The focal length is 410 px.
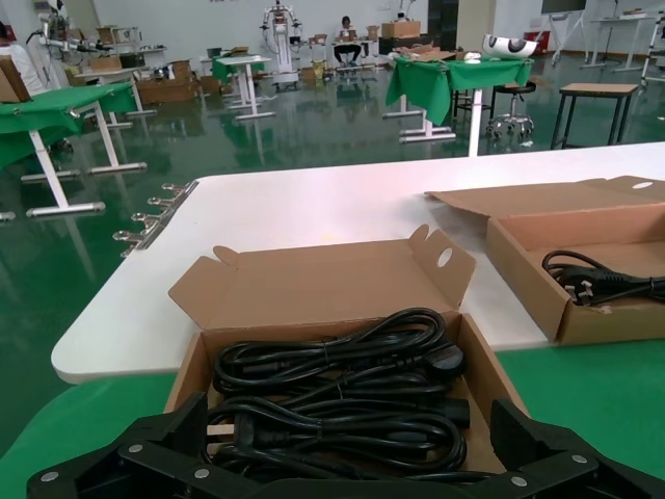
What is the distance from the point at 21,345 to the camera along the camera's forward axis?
1532 millimetres

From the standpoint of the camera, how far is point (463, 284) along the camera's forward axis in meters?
0.363

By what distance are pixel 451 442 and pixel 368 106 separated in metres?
4.856

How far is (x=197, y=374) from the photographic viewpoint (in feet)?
1.095

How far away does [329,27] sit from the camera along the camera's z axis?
5.885 metres

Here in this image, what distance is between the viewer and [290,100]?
5.419m

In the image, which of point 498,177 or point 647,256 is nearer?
point 647,256

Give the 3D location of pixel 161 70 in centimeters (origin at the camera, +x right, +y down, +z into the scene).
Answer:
(-217.9, -229.6, 524.3)

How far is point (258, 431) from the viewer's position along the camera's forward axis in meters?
0.287

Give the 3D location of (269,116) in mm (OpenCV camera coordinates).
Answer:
(-685, -1488, 4649)

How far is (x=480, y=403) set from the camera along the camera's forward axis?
307mm

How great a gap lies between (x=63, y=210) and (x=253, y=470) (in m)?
2.915

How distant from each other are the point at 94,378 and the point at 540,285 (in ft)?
1.378

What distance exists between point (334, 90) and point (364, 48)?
86.0cm

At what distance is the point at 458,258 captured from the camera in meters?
0.390

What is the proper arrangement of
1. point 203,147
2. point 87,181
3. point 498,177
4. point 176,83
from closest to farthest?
1. point 498,177
2. point 87,181
3. point 203,147
4. point 176,83

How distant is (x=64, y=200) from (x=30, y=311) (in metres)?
1.152

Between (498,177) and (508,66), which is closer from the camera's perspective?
(498,177)

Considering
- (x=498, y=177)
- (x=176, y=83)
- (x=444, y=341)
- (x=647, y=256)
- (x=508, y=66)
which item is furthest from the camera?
(x=176, y=83)

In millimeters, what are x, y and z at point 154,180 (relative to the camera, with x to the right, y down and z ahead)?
(-1329, -507, 3076)

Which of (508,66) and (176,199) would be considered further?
(508,66)

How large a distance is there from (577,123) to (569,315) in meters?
3.869

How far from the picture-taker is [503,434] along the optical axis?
0.442 feet
